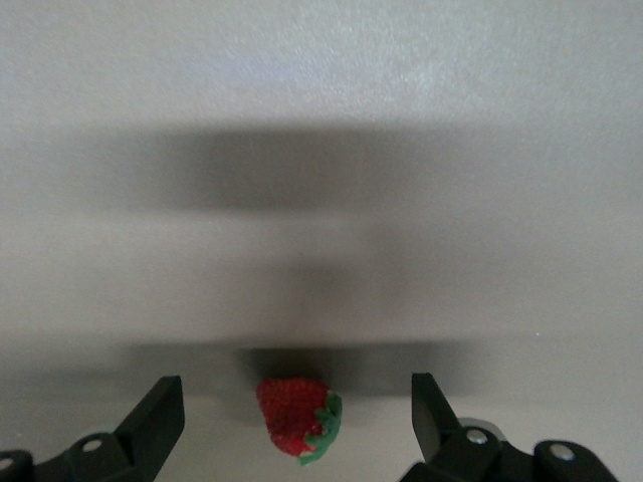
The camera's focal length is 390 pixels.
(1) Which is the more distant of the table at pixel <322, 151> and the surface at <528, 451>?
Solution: surface at <528, 451>
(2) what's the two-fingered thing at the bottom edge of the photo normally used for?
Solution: it's used for grasping and picking up objects.
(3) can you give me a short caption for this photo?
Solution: strawberry between two gripper fingers
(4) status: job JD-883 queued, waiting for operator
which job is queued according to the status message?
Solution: JD-883
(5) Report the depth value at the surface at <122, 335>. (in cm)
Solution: 16
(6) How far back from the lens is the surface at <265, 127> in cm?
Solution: 13
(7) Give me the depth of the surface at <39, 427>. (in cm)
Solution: 18
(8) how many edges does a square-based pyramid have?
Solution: eight
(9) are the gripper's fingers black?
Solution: yes, they're black
